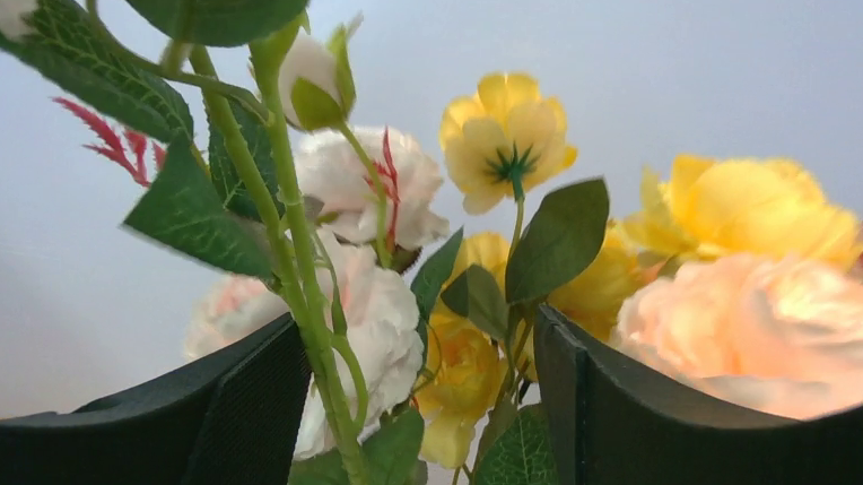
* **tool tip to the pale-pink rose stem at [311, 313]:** 1.5 inches
